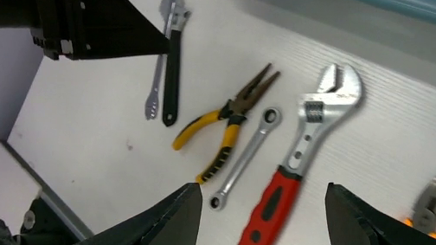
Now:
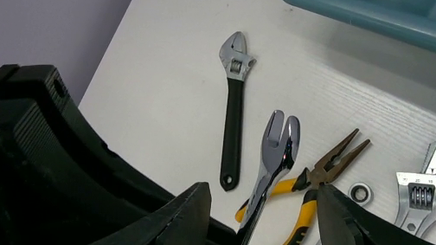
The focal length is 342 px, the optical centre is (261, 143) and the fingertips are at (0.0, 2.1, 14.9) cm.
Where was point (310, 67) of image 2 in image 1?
[235, 16]
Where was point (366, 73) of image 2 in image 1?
[277, 16]
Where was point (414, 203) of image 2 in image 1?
[310, 118]
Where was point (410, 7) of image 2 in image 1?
out of view
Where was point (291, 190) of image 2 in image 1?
[218, 119]
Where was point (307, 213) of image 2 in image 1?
[230, 135]
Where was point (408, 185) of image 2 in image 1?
[304, 104]
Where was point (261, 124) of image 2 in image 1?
[196, 66]
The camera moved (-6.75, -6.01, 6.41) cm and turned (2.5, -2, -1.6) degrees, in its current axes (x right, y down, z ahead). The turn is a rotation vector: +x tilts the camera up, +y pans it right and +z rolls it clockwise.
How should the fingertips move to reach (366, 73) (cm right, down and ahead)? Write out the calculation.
Match in image 1: (277, 16)
Lens distortion: small
Without the rotation = (277, 16) rotated by (-2.5, 2, 1.6) degrees = (292, 33)
Parallax in x = 292 - 366 = -74 px
Pixels from centre = 292 - 261 = 31 px
Depth = (focal length * move right - pixels from centre * move ahead) / parallax = (342 * (-6.75) - 31 * 6.41) / (-74) = (-2308.5 - 198.71) / (-74) = -2507.21 / (-74) = 33.9 cm
Right of the camera = (x - centre x) * depth / focal length = (366 - 261) * 33.9 / 342 = 10.4 cm
Down from the camera = (y - centre y) * depth / focal length = (73 - 143) * 33.9 / 342 = -6.9 cm
Offset = (right, down, depth) - fingertips = (10.4, -6.9, 33.9) - (0.0, 2.1, 14.9) = (10.4, -9.0, 19.0) cm
If I closed now, would that point be between the fingertips? no
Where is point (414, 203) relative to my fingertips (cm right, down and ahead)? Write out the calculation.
Match in image 1: (310, 118)
Lens distortion: small
Without the rotation = (310, 118) rotated by (-2.5, 2, 1.6) degrees = (323, 134)
Parallax in x = 323 - 414 = -91 px
Pixels from centre = 323 - 261 = 62 px
Depth = (focal length * move right - pixels from centre * move ahead) / parallax = (342 * (-6.75) - 62 * 6.41) / (-91) = (-2308.5 - 397.42) / (-91) = -2705.92 / (-91) = 29.7 cm
Right of the camera ~ 13.5 cm
Down from the camera ~ 5.3 cm
Offset = (right, down, depth) - fingertips = (13.5, 5.3, 29.7) - (0.0, 2.1, 14.9) = (13.5, 3.2, 14.8) cm
If I closed now, would that point be between the fingertips? no
